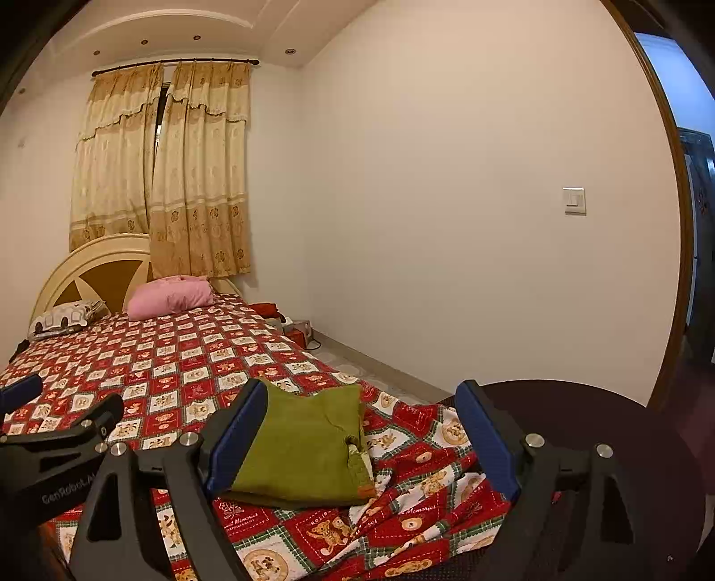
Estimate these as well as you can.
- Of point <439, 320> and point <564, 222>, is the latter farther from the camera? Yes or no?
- no
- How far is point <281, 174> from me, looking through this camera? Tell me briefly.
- Approximately 2.05 m.
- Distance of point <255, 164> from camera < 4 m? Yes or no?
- yes
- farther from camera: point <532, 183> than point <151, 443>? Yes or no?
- yes
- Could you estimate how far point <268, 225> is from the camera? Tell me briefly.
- Estimated at 2.08 m.
